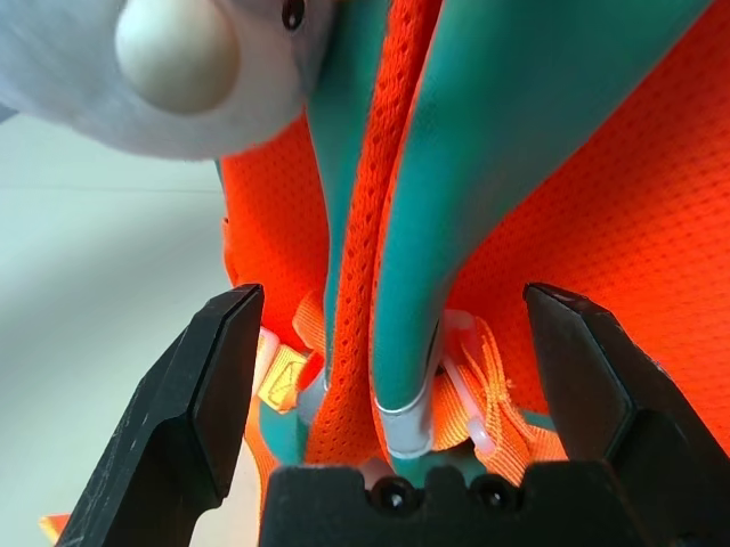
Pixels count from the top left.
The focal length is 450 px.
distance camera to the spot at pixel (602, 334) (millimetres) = 91
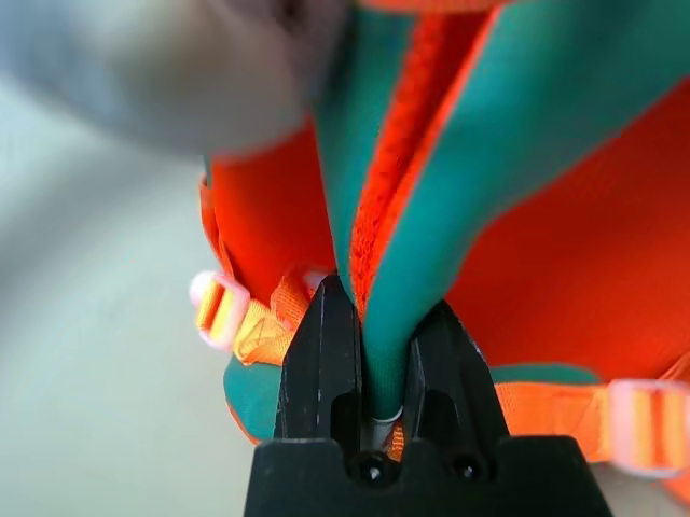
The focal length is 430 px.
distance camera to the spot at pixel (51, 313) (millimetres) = 284
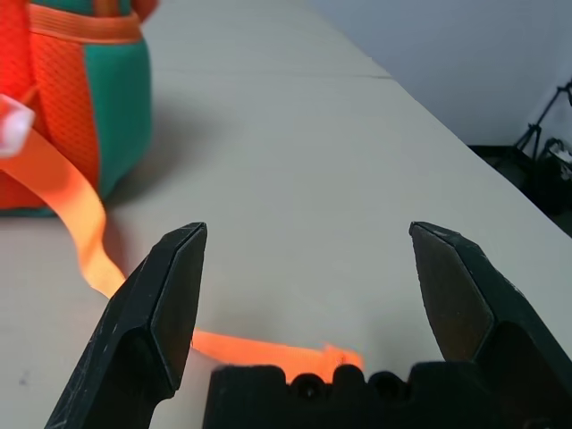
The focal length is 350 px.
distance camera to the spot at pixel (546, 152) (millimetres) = 1778
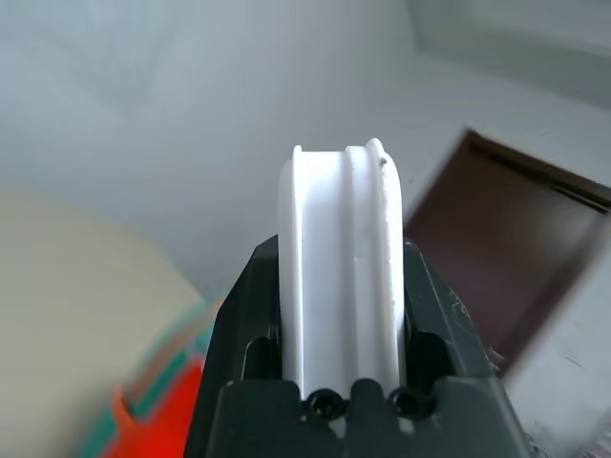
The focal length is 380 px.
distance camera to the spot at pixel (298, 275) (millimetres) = 86
